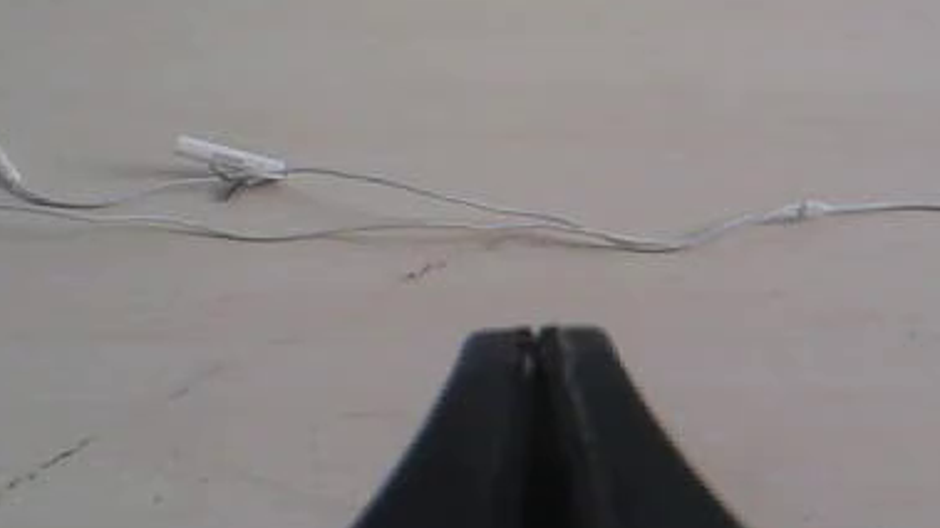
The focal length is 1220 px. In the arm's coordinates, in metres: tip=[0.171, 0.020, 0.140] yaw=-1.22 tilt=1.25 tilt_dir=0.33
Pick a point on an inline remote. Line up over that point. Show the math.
Inline remote: at (229, 157)
Going straight down, the gripper lands: below the picture
Error right in the picture ≈ -0.092 m
Error up in the picture ≈ 0.243 m
Picture right, in the arm's axes = (cos(yaw), sin(yaw)) = (cos(-1.22), sin(-1.22)) = (0.344, -0.939)
Picture up, in the arm's axes = (-sin(yaw), cos(yaw)) = (0.939, 0.344)
Move = error right * picture right + error up * picture up = -0.092 * (0.344, -0.939) + 0.243 * (0.939, 0.344) = (0.197, 0.170) m
Target = tip + move = (0.171, 0.020) + (0.197, 0.170) = (0.368, 0.190) m
Distance to move = sqrt(0.197^2 + 0.170^2) = 0.260 m
Lined up before the move (within 0.02 m)? 0.260 >= 0.02, so no
